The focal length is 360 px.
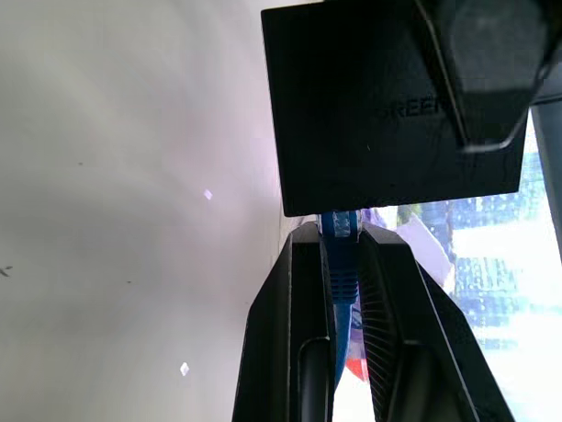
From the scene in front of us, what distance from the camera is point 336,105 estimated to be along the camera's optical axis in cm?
7.3

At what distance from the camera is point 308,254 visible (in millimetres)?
75

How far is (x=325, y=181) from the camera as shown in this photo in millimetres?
78

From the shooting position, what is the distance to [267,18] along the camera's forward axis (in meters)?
0.070

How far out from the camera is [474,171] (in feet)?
0.243

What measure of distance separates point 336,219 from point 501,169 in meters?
0.036

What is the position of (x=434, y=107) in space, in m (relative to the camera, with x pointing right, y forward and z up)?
(0.030, 0.071, 0.020)

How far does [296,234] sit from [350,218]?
13 mm

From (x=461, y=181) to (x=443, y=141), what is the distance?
0.010m

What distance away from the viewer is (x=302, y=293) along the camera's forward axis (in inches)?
2.67

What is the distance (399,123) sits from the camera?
7.3cm

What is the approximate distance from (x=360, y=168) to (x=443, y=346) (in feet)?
0.121

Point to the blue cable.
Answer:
(340, 232)

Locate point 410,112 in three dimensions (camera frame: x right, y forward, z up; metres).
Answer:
(0.025, 0.072, 0.019)

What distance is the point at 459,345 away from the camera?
0.062 metres
